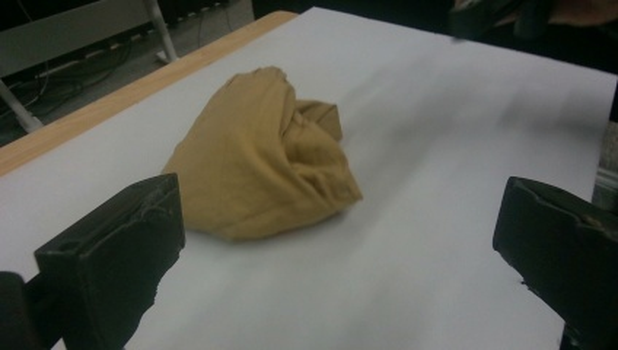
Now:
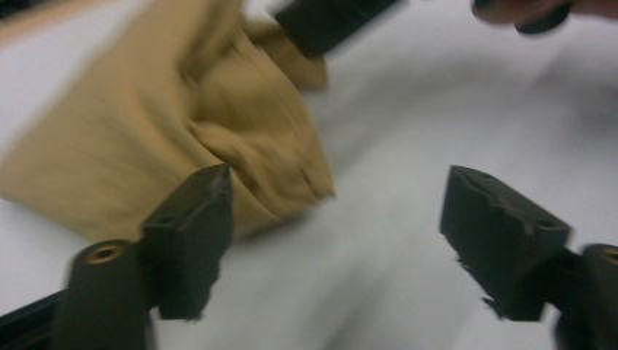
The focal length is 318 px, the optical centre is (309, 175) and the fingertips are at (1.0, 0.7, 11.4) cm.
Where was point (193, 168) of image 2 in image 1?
[292, 186]
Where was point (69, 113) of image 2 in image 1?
[211, 162]
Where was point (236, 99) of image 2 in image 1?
[303, 148]
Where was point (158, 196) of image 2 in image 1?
[269, 203]
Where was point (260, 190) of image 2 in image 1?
[326, 196]
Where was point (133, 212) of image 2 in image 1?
[255, 214]
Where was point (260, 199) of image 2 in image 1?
[326, 201]
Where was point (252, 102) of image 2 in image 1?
[312, 149]
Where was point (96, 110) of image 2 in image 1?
[230, 159]
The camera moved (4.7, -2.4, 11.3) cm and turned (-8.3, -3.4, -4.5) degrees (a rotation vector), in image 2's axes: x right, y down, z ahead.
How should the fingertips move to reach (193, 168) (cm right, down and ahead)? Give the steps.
Same point in image 1: (292, 186)
Lens distortion: small
Without the rotation = (292, 186) rotated by (8.3, 3.4, 4.5) degrees = (312, 139)
Disparity in x = 312 − 193 = 119 px
Pixels from centre = 312 − 309 = 3 px
Depth = (focal length × move right − pixels from centre × move ahead) ÷ disparity = (318 × 4.7 − 3 × 11.3) ÷ 119 = (1494.6 − 33.9) ÷ 119 = 1460.7 ÷ 119 = 12.3 cm
Right of the camera = (x − centre x) × depth ÷ focal length = (193 − 309) × 12.3 ÷ 318 = -4.5 cm
Down from the camera = (y − centre y) × depth ÷ focal length = (168 − 175) × 12.3 ÷ 318 = -0.3 cm
Offset = (right, down, depth) − fingertips = (-4.5, -0.3, 12.3) − (1.0, 0.7, 11.4) = (-5.5, -1.0, 0.9) cm
If I closed now, would that point be between the fingertips? no
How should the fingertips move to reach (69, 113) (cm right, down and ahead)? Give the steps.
Same point in image 1: (211, 162)
Lens distortion: small
Without the rotation = (211, 162) rotated by (8.3, 3.4, 4.5) degrees = (233, 109)
Disparity in x = 233 − 69 = 164 px
Pixels from centre = 233 − 309 = -76 px
Depth = (focal length × move right − pixels from centre × move ahead) ÷ disparity = (318 × 4.7 − (-76) × 11.3) ÷ 164 = (1494.6 − (-858.8)) ÷ 164 = 2353.4 ÷ 164 = 14.4 cm
Right of the camera = (x − centre x) × depth ÷ focal length = (69 − 309) × 14.4 ÷ 318 = -10.9 cm
Down from the camera = (y − centre y) × depth ÷ focal length = (113 − 175) × 14.4 ÷ 318 = -2.8 cm
Offset = (right, down, depth) − fingertips = (-10.9, -2.8, 14.4) − (1.0, 0.7, 11.4) = (-11.9, -3.5, 3.0) cm
If I closed now, would that point be between the fingertips? no
